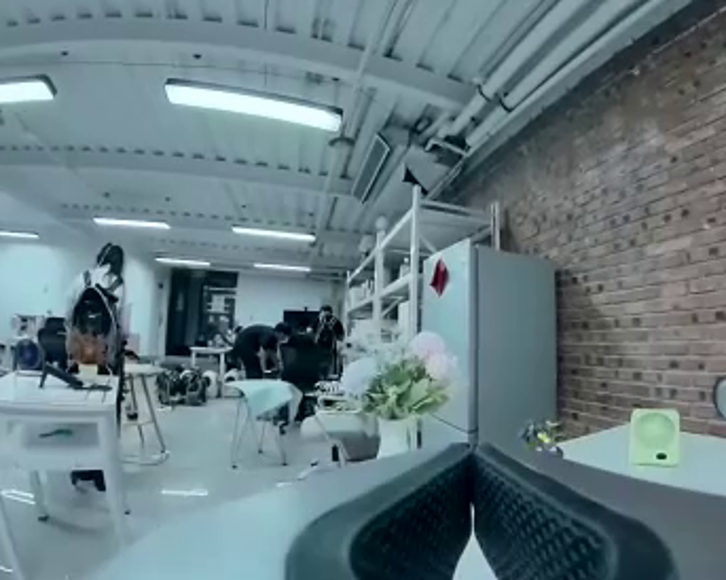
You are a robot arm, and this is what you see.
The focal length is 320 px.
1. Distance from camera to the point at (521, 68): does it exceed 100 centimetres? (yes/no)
yes
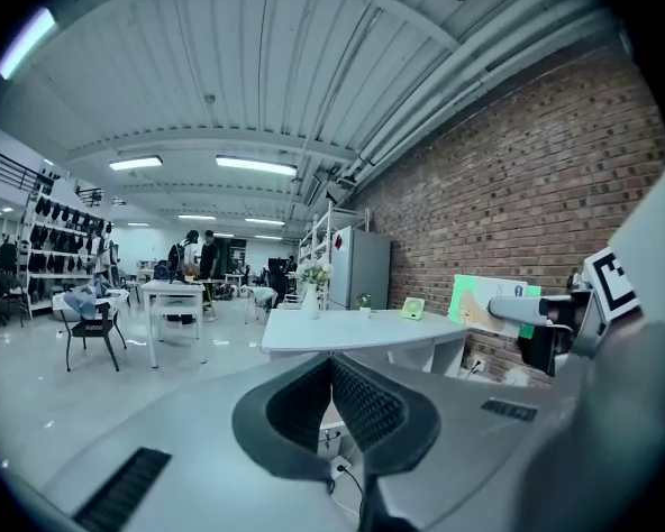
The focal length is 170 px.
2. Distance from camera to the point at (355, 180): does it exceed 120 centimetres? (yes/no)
yes
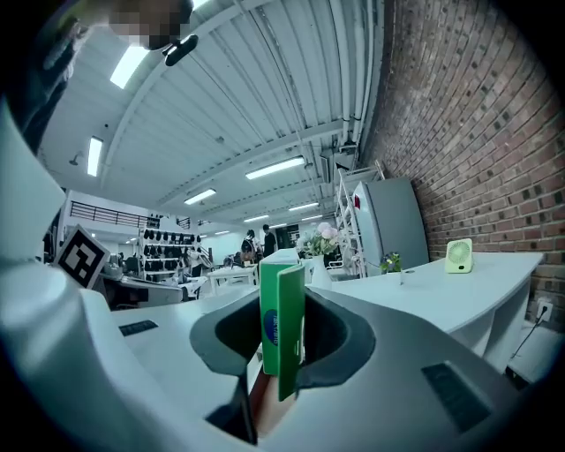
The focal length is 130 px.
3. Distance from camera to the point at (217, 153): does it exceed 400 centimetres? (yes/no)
no
